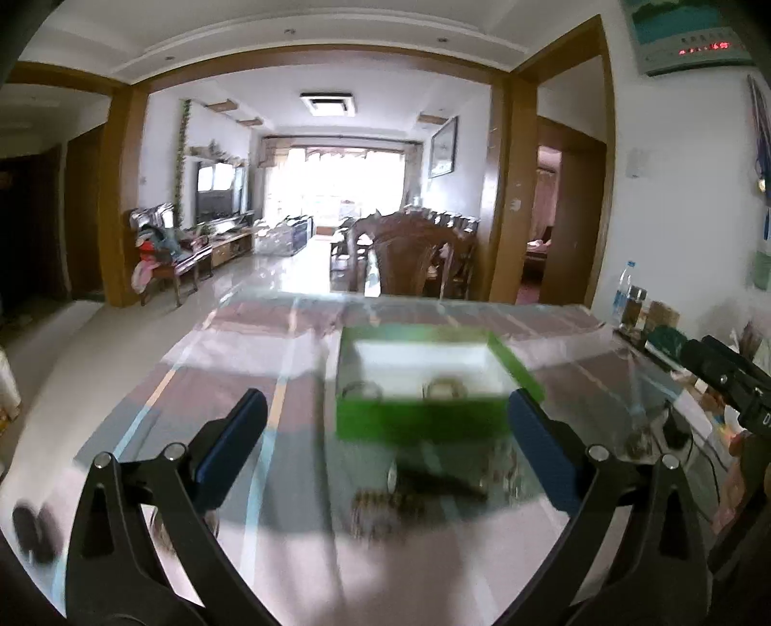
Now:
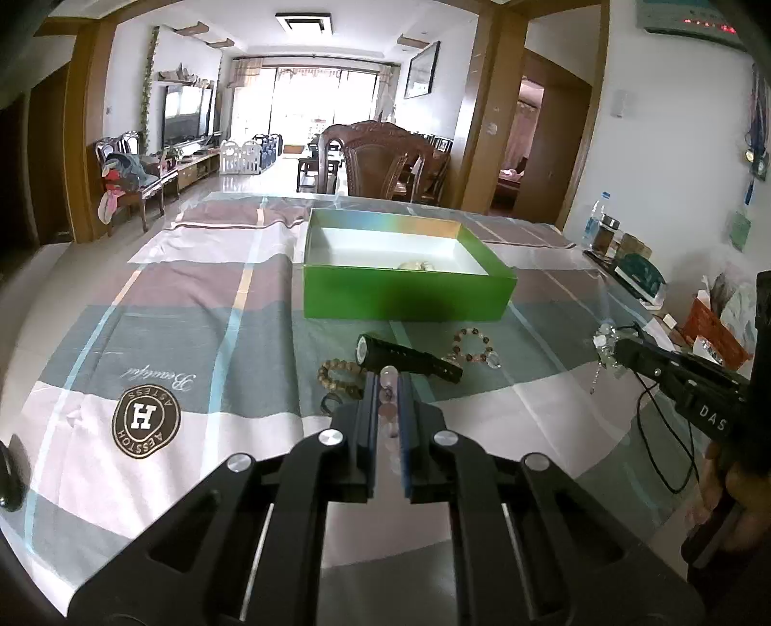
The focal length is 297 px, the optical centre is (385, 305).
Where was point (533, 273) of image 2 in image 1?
[563, 368]
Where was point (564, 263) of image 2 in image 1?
[595, 348]
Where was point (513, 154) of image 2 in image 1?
[538, 223]
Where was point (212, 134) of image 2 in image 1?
[245, 212]
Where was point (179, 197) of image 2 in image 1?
[212, 274]
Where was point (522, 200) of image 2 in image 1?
[550, 272]
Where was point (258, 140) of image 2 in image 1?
[290, 221]
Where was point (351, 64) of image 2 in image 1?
[376, 144]
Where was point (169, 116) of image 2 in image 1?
[202, 190]
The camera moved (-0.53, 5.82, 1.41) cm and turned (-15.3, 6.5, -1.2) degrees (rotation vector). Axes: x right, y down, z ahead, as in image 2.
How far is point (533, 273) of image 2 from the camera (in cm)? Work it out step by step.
In image 1: (563, 368)
Lens distortion: too large to triangulate
Depth by eye ≈ 58.3 cm
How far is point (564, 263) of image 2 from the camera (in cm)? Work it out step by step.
In image 1: (595, 348)
Lens distortion: too large to triangulate
Depth by eye ≈ 67.7 cm
